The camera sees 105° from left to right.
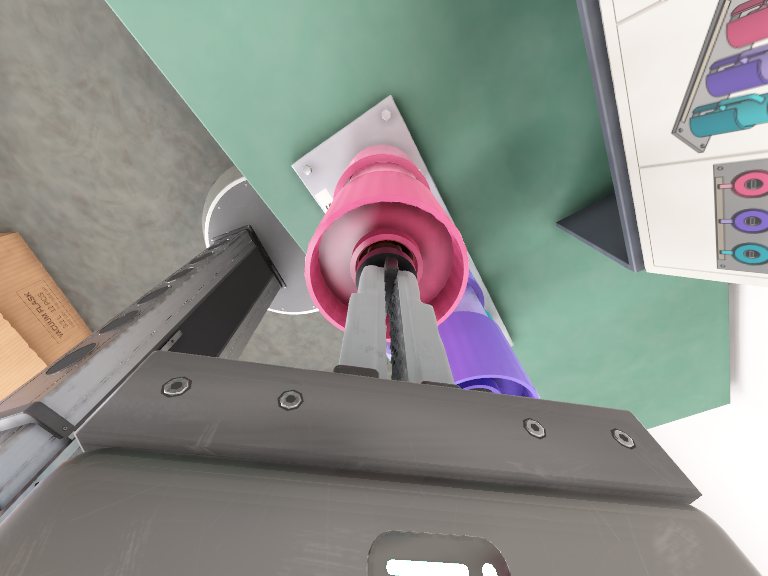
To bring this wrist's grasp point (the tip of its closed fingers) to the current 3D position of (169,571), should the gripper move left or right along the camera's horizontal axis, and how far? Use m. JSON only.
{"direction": "left", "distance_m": 0.026}

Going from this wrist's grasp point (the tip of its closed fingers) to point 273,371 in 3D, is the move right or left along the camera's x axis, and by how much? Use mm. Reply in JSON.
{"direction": "left", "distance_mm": 24}

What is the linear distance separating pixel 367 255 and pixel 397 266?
0.020m

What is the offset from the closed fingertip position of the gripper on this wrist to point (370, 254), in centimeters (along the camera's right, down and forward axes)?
(-0.8, -1.6, -0.2)

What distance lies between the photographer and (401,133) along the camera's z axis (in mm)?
352

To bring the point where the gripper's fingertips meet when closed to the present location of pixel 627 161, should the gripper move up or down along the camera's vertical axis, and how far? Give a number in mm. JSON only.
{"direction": "up", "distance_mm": 102}

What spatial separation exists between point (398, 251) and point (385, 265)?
0.014m

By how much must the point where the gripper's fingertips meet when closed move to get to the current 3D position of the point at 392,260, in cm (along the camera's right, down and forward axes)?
(0.3, -1.2, -0.8)

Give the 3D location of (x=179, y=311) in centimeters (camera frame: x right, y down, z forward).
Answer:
(-39.3, 4.5, 56.7)

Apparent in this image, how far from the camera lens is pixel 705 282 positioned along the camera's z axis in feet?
1.552

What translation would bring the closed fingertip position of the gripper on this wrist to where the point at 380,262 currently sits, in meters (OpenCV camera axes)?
(-0.003, -0.011, -0.003)

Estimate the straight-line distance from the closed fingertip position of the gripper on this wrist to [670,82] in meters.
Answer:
0.227

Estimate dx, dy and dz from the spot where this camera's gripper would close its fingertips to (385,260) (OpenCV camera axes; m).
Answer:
(0.000, -0.012, -0.006)

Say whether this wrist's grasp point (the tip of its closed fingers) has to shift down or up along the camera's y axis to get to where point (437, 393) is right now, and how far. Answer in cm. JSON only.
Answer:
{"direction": "down", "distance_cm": 2.5}

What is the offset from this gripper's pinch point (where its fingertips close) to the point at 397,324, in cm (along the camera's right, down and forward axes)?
(0.4, 1.6, -3.7)

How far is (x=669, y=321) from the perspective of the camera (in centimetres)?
51.0

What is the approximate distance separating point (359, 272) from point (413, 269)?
0.091 ft

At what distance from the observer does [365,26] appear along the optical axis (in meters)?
0.313

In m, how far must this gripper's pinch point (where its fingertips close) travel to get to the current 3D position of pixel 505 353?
0.122

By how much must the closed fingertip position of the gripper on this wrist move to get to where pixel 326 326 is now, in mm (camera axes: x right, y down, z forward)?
(-273, 184, 1244)
